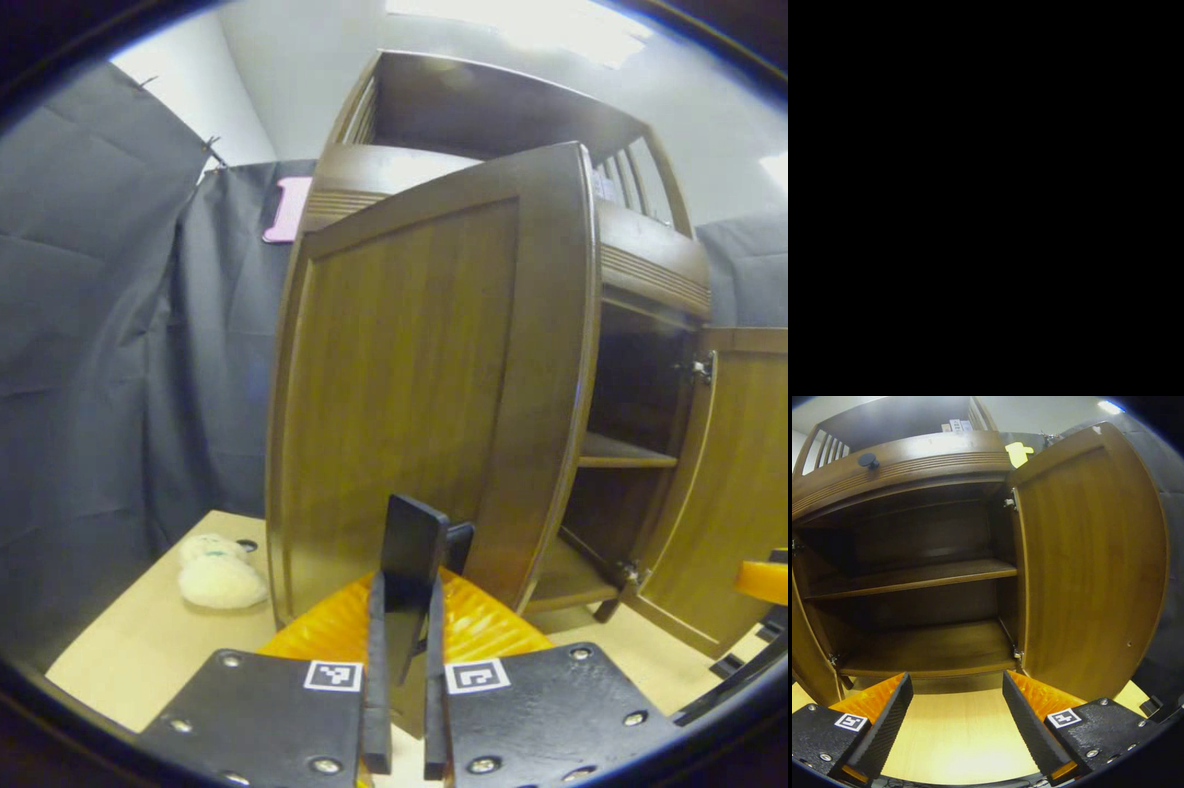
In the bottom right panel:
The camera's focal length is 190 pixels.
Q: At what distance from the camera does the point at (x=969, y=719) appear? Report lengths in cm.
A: 35.6 cm
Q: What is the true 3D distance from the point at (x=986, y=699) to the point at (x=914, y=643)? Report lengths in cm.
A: 31.1 cm
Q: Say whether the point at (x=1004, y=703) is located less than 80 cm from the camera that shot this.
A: yes
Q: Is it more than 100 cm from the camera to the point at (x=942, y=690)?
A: no
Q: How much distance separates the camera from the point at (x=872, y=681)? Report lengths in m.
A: 0.452 m
